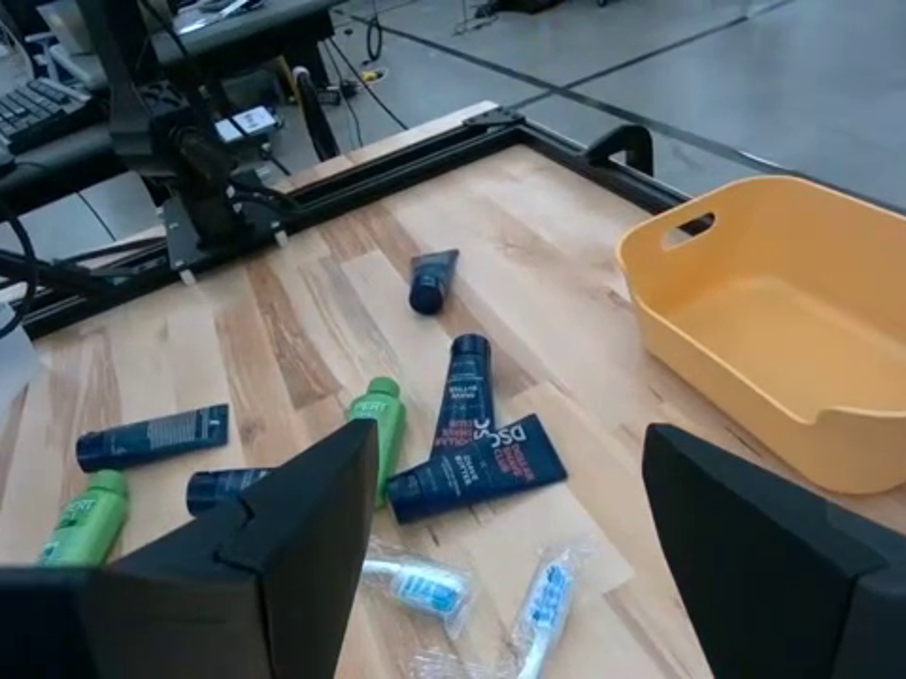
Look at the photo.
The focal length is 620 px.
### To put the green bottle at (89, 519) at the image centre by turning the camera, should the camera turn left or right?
left

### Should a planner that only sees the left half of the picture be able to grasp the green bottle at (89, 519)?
yes

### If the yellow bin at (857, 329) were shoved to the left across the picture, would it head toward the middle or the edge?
the middle

